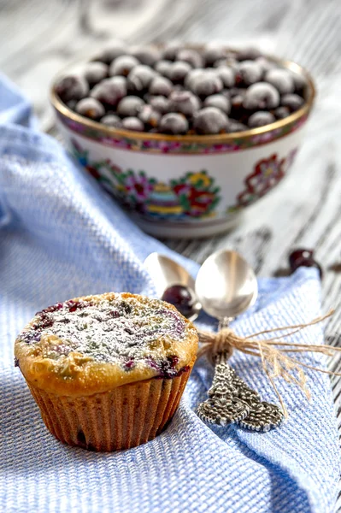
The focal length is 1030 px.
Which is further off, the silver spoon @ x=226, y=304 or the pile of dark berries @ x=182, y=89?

the pile of dark berries

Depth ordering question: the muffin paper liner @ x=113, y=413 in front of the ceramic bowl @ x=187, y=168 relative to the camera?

yes

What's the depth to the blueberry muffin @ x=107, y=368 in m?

0.378 m

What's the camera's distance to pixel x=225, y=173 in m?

0.536 m

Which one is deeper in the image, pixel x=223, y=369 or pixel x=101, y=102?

pixel x=101, y=102

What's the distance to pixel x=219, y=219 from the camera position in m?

0.566 m

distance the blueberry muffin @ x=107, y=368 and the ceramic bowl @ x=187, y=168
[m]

0.178 m

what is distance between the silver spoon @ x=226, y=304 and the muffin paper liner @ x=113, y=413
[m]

0.109 m

